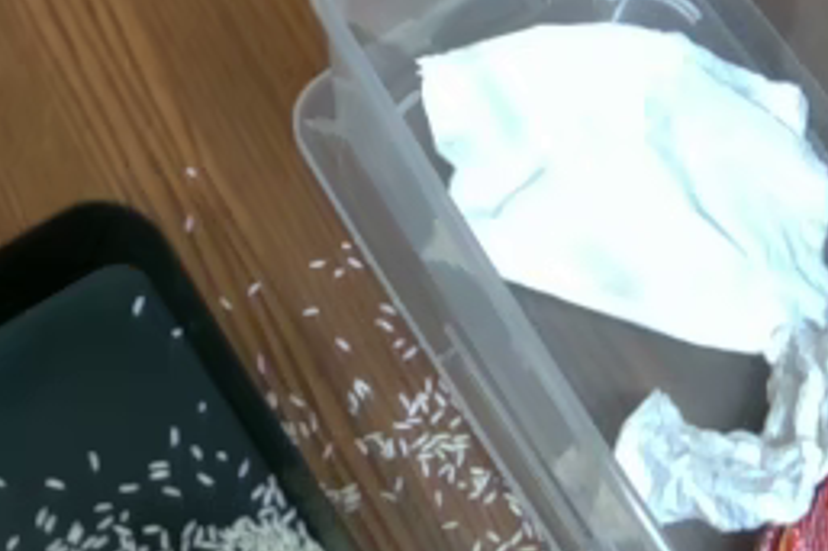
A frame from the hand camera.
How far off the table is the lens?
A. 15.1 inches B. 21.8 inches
A
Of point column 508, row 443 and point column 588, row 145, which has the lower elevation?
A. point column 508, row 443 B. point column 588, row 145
A
